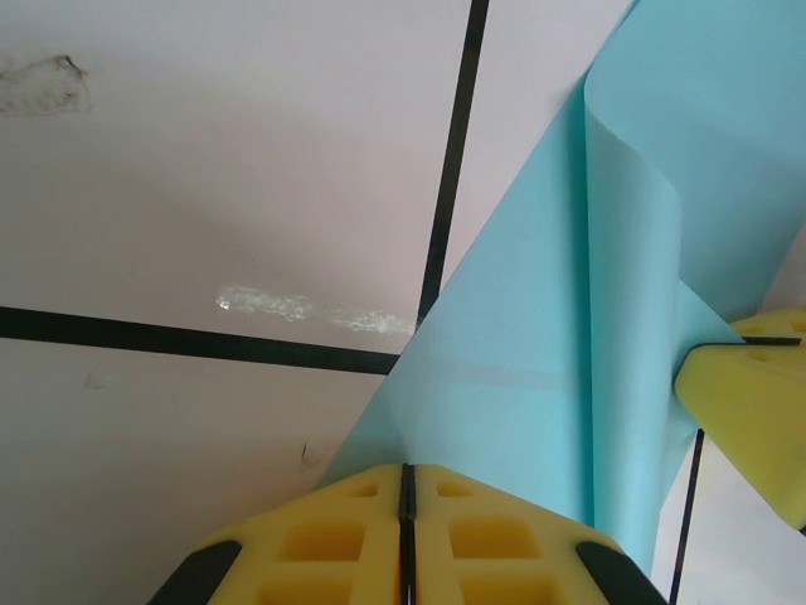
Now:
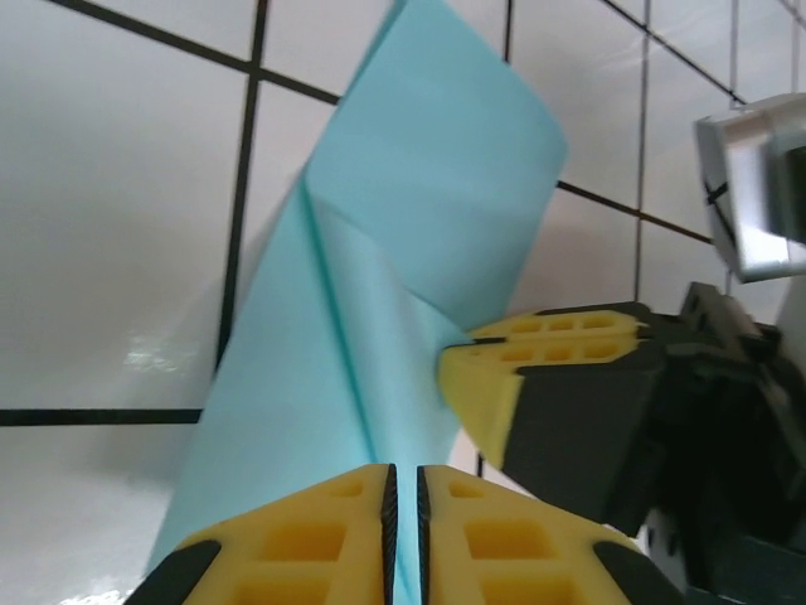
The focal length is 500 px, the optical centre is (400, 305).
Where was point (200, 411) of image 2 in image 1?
[398, 357]
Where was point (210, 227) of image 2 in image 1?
[432, 87]
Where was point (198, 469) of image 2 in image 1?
[387, 441]
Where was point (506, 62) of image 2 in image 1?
out of view
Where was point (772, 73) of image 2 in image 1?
out of view
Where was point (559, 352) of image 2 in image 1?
out of view
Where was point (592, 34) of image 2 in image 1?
out of view
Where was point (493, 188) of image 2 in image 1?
[752, 96]
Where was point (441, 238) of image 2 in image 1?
[691, 156]
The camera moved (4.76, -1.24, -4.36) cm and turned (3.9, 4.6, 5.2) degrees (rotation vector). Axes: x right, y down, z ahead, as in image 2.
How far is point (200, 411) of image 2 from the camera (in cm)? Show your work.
Same point in image 1: (398, 357)
Lens distortion: small
Without the rotation = (398, 357) rotated by (-3.9, -4.6, -5.2) degrees = (364, 394)
Disparity in x = 364 - 200 = 164 px
Pixels from centre = 364 - 400 = -36 px
Depth = (focal length · move right - pixels from centre · move ahead) / disparity = (500 · 4.76 - (-36) · (-4.36)) / 164 = (2380 - 156.96) / 164 = 2223.04 / 164 = 13.6 cm
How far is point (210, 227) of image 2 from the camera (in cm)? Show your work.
Same point in image 1: (432, 87)
Lens distortion: small
Without the rotation = (432, 87) rotated by (-3.9, -4.6, -5.2) degrees = (374, 126)
Disparity in x = 374 - 210 = 164 px
Pixels from centre = 374 - 400 = -26 px
Depth = (focal length · move right - pixels from centre · move ahead) / disparity = (500 · 4.76 - (-26) · (-4.36)) / 164 = (2380 - 113.36) / 164 = 2266.64 / 164 = 13.8 cm
